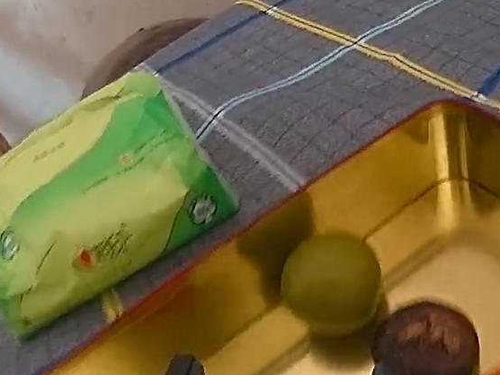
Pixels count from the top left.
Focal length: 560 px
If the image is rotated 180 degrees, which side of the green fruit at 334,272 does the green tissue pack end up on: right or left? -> right
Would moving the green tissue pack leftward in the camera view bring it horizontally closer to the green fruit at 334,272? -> no
